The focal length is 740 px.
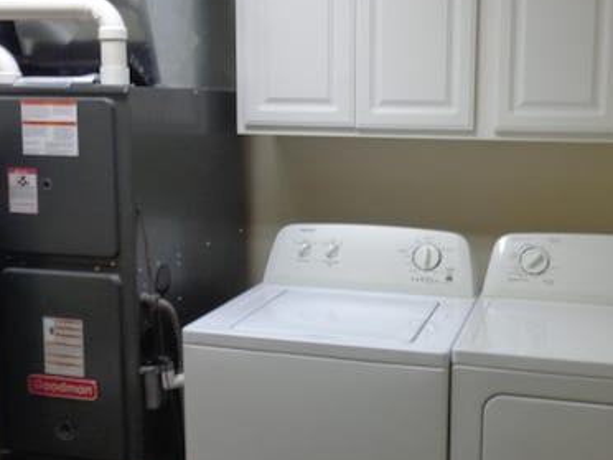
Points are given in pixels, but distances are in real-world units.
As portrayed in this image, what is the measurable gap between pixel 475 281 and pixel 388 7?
2.96 feet

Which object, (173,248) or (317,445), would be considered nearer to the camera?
(317,445)

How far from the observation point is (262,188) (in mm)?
2597

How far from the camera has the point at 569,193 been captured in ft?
7.45

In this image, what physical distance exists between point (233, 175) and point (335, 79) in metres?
0.54

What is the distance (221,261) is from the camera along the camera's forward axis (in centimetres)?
244

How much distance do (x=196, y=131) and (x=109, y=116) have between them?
352 mm

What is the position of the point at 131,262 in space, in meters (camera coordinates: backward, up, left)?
(-1.94, -0.08, 0.44)

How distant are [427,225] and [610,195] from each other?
59 centimetres

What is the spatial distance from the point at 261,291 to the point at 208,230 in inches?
9.9

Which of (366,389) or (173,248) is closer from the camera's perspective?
(366,389)

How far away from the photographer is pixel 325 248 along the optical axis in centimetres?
228

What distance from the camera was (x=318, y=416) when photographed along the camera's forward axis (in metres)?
1.79

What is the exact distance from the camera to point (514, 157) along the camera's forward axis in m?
2.31

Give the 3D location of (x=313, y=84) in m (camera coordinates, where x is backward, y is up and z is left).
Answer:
(-2.15, 0.42, -0.02)

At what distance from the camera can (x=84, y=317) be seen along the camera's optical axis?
1990mm

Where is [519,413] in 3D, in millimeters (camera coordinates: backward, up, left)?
(-1647, -413, -482)

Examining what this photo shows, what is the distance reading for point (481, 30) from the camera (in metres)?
1.98

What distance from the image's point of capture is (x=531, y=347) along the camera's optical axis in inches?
66.5

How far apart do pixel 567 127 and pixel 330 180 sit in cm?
86

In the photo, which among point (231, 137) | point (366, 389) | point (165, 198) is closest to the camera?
point (366, 389)

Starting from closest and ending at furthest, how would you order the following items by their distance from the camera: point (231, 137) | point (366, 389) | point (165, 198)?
point (366, 389) → point (165, 198) → point (231, 137)
